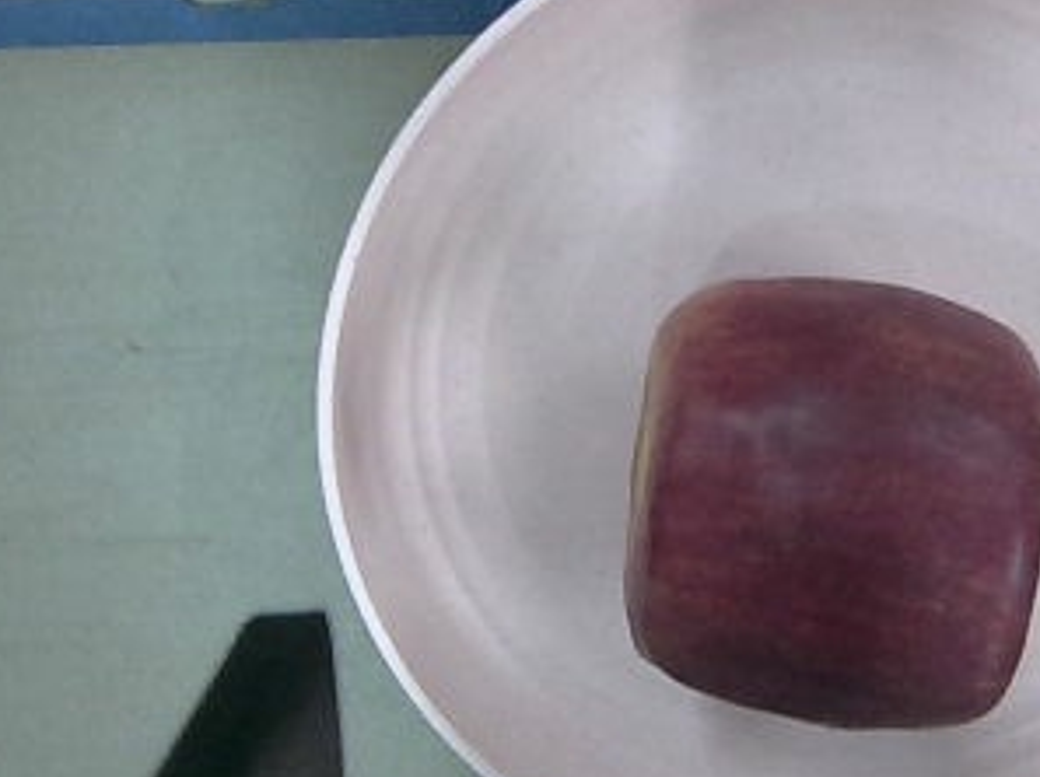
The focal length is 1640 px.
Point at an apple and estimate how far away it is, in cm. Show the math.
Position in the image: (845, 435)
Edge pixels: (819, 721), (859, 282)
Size in pixels = sqrt((859 - 819)^2 + (721 - 282)^2) = 441 px
True size: about 7.0 cm
Depth = focal length * true size / size in pixels = 1640 * 7.0 / 441 = 26.0 cm
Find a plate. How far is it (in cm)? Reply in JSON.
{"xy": [933, 85], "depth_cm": 30.2}
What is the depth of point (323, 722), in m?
0.14
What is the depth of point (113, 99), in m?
0.30
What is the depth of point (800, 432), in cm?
24.8
